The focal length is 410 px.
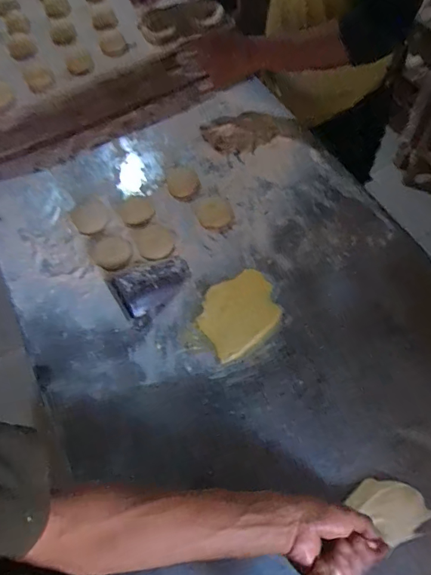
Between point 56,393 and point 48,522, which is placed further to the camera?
point 56,393

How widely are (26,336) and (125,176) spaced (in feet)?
1.18

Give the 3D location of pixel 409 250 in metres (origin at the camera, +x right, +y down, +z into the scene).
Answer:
(0.319, -0.061, 0.680)

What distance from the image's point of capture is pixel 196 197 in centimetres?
77.8

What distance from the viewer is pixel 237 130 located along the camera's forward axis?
33.28 inches

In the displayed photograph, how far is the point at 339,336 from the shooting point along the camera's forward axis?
0.61 m

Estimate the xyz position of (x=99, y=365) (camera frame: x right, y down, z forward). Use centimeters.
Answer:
(-17.5, 11.8, 62.6)

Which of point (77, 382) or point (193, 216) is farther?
point (193, 216)

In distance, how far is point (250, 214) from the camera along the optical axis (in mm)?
756

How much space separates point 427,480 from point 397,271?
302 mm

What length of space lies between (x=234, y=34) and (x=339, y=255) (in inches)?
17.85

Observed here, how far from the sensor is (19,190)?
86.0 cm

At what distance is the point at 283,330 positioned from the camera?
626 mm

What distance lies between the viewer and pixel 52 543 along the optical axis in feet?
1.24

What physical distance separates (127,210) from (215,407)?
40.4 cm

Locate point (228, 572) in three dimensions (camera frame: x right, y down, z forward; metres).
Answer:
(0.015, 0.334, 0.485)

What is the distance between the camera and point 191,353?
62.3cm

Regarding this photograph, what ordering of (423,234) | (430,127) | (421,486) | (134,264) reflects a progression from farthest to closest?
1. (423,234)
2. (430,127)
3. (134,264)
4. (421,486)

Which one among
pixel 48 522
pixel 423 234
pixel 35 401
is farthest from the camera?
pixel 423 234

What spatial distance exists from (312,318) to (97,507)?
0.39 metres

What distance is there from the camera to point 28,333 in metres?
0.67

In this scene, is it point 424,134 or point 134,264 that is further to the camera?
point 424,134

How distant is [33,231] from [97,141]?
254 mm
